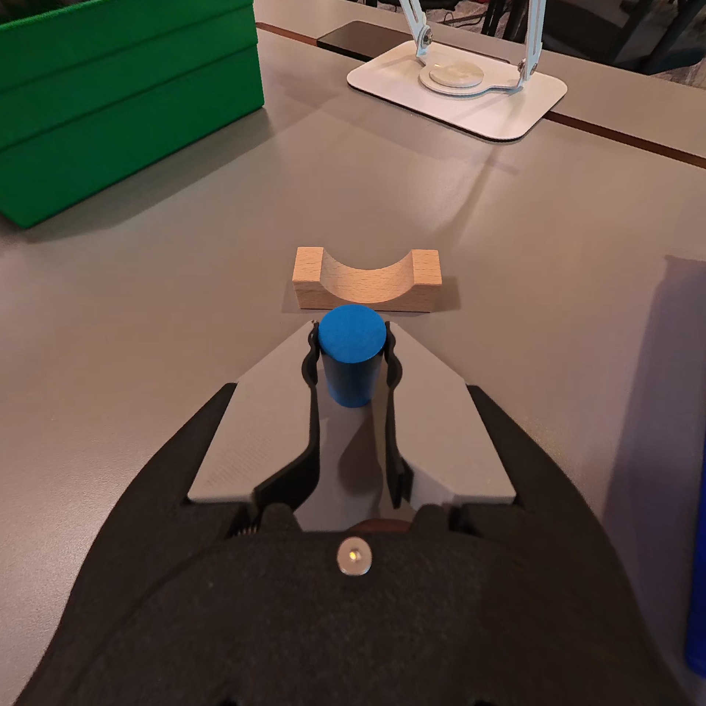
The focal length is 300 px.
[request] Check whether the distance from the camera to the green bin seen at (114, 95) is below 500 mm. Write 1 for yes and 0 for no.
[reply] 1
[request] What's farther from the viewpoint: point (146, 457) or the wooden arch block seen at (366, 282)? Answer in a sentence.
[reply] The wooden arch block seen at (366, 282) is the farther one.
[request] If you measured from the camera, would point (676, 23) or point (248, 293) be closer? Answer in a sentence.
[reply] The nearer one is point (248, 293).
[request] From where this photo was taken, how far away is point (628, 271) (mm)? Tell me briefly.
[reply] Somewhere near 220 mm.
